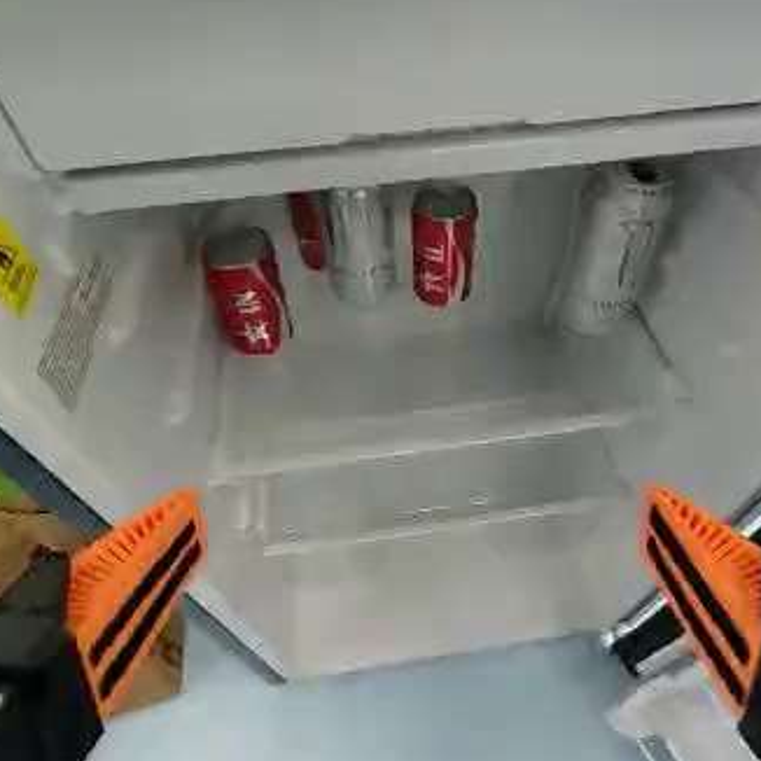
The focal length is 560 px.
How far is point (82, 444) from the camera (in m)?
0.256
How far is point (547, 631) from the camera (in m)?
0.719
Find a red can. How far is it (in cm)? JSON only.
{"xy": [444, 211], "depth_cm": 46.7}
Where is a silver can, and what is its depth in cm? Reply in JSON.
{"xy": [624, 206], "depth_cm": 40.5}
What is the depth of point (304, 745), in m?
0.637
